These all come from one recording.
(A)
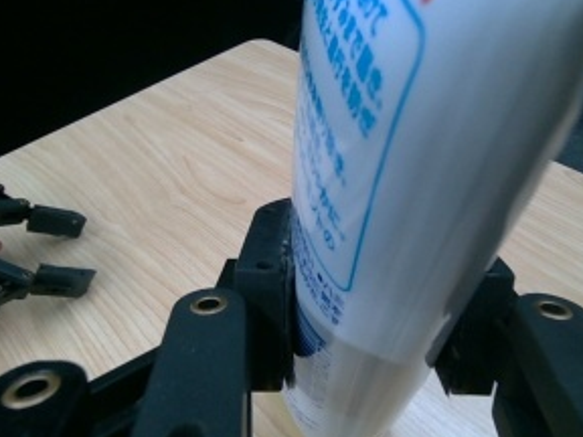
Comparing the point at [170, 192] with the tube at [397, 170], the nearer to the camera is the tube at [397, 170].
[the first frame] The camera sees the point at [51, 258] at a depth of 15 inches.
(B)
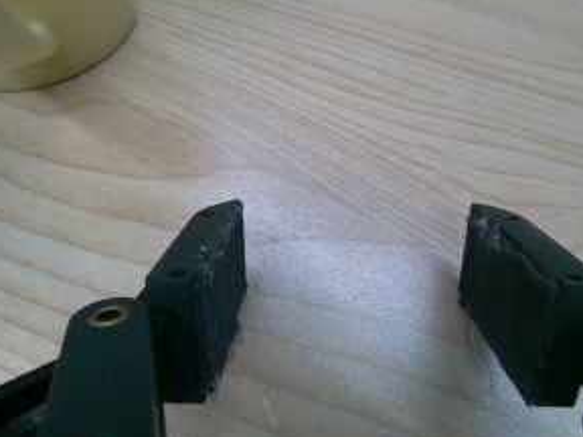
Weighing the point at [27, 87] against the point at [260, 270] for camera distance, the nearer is the point at [260, 270].
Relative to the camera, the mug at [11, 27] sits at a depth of 4 inches.
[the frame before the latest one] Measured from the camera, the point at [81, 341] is 13 inches away.
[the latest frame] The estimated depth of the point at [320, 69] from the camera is 6 inches.
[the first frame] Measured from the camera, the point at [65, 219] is 15 inches away.
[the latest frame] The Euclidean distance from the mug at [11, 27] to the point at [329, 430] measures 4 inches.
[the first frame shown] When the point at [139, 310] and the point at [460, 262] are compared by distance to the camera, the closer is the point at [460, 262].
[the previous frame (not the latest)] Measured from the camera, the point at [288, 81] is 22 inches away.
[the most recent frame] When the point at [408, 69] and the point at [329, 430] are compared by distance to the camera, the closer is the point at [329, 430].
